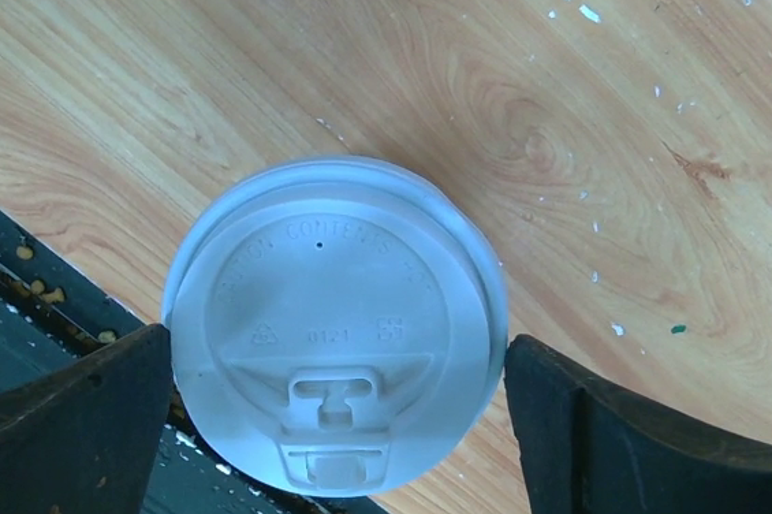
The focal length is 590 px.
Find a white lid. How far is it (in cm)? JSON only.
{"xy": [335, 305], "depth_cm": 14.0}
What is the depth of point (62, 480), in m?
0.095
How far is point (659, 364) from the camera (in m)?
0.251
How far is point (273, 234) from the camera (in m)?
0.135
